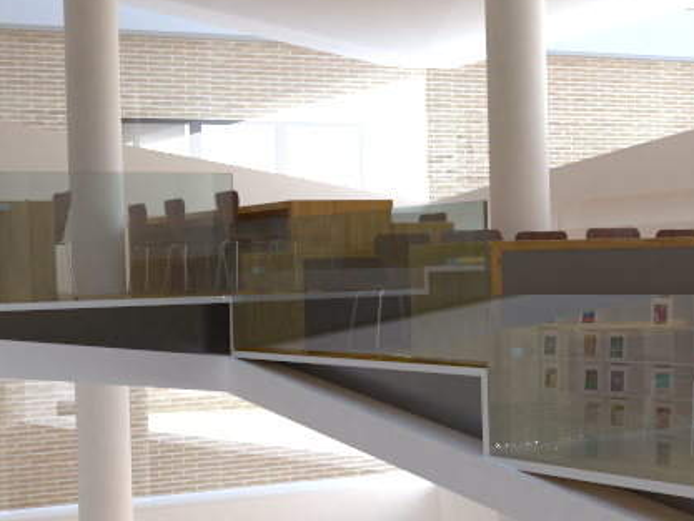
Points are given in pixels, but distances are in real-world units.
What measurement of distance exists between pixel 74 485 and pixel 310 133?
13.7ft

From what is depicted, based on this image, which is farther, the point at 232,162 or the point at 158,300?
the point at 232,162

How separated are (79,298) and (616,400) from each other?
145 inches

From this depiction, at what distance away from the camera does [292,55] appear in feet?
48.2

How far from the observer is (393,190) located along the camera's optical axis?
15.2m

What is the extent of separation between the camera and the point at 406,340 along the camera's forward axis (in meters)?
7.60

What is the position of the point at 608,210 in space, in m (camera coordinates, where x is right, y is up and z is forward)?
(2.27, 0.43, 12.93)

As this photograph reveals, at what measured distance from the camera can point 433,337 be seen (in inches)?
292

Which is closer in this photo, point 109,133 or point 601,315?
point 601,315

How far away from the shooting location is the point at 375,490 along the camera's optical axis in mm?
14757

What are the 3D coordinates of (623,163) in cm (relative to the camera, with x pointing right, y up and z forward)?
(229, 80, 1239)

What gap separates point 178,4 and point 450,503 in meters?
5.62

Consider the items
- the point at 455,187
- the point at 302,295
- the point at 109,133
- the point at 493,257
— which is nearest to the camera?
the point at 493,257

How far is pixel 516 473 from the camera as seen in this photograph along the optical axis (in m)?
6.82

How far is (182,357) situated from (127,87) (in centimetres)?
539

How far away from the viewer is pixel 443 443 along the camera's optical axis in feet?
23.9

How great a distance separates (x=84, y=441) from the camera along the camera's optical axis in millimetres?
11533

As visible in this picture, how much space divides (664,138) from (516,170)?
1933mm

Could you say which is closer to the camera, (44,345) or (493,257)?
(493,257)

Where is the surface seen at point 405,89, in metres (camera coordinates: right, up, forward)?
(0.60, 1.76, 15.29)

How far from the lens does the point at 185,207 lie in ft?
29.8

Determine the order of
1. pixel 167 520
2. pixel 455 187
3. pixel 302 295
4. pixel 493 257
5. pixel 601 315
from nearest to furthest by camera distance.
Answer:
pixel 601 315, pixel 493 257, pixel 302 295, pixel 167 520, pixel 455 187

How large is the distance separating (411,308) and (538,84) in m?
3.55
